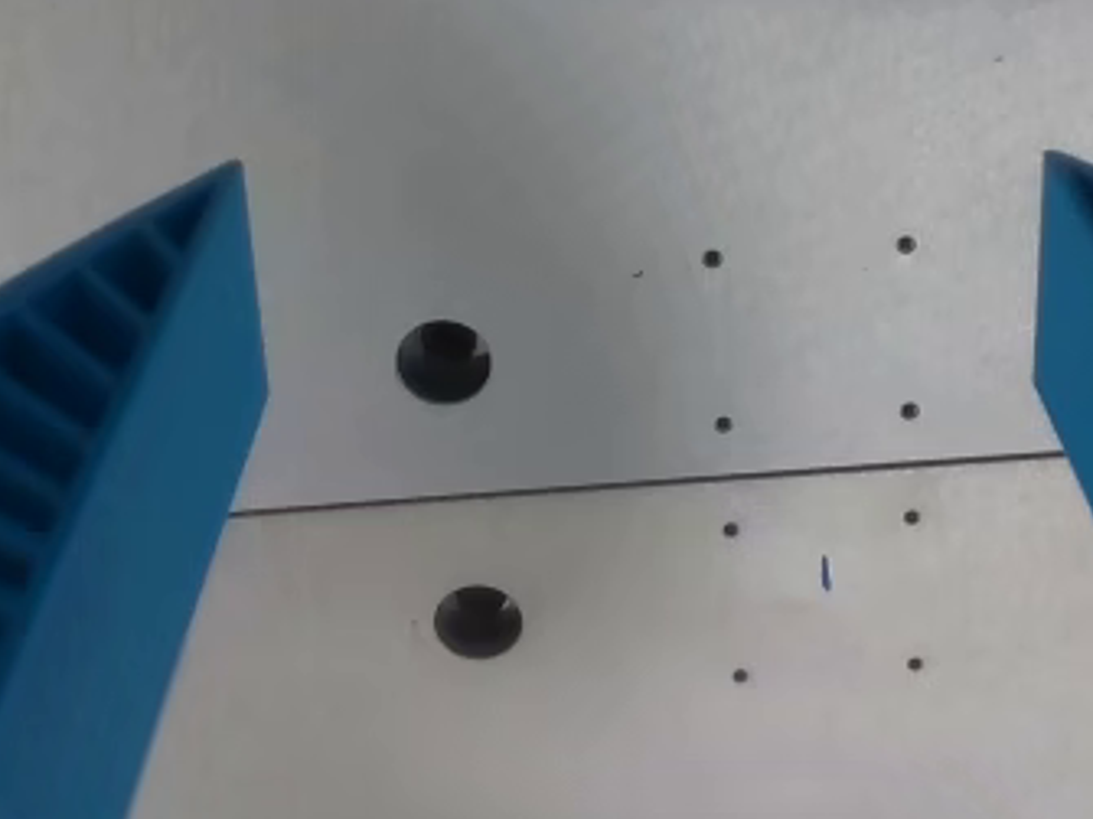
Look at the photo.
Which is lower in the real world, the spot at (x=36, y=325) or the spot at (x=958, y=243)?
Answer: The spot at (x=958, y=243).
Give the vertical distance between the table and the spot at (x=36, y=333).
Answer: 8.6 inches.
